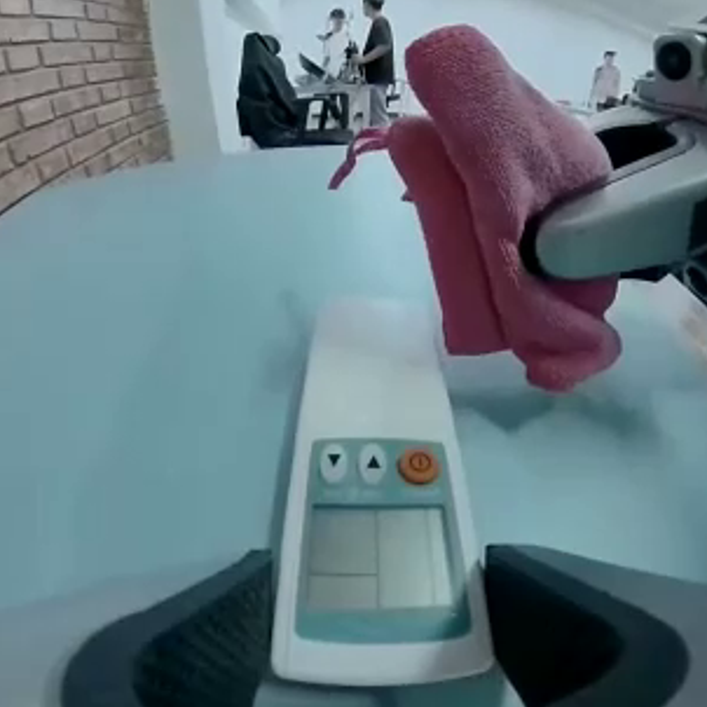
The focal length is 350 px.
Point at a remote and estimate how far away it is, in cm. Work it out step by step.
Position in the image: (375, 490)
Endpoints: (284, 499), (467, 499)
Size in pixels = 467 - 284 = 183 px
Physical size: about 5.1 cm
Distance from the camera = focal length * physical size / size in pixels = 350 * 5.1 / 183 = 9.8 cm
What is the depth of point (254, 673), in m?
0.067
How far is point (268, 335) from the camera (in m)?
0.176
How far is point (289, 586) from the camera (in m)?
0.078
